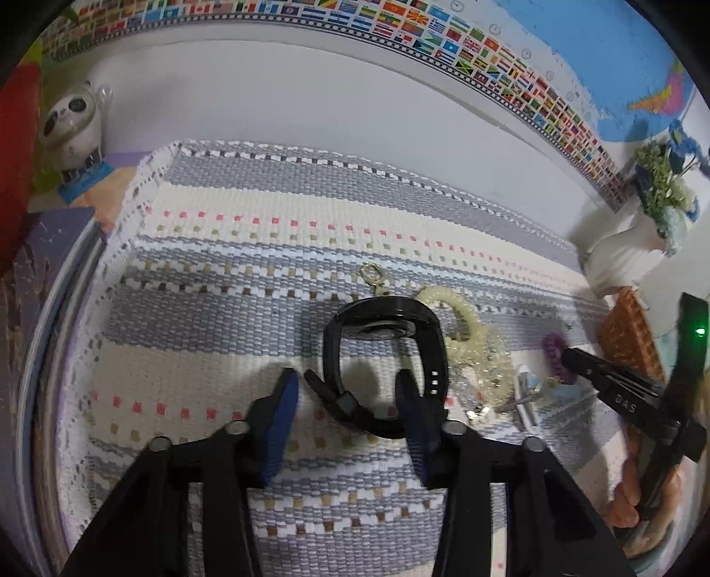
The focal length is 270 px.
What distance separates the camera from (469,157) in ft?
0.798

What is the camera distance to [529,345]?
0.650ft

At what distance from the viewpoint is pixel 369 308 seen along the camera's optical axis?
0.119 metres

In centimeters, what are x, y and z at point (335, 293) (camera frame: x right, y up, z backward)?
(-0.8, 0.6, -16.2)

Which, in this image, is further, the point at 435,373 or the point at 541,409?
the point at 541,409

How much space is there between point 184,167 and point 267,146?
73 millimetres

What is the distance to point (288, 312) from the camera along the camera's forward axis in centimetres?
14.7

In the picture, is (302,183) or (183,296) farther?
(302,183)

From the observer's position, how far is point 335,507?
3.95 inches

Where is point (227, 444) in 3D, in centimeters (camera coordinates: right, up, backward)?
(-3.4, -3.9, -6.4)

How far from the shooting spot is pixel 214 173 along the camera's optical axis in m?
0.173

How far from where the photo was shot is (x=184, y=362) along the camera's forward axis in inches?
4.48

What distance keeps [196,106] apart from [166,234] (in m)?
0.135

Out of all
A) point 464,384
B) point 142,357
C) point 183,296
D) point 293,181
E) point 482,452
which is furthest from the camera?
point 293,181

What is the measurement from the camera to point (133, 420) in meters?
0.089

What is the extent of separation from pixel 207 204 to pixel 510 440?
10.25 inches

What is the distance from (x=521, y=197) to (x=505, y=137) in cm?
10.0

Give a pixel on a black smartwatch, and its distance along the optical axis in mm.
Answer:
(381, 328), 130 mm
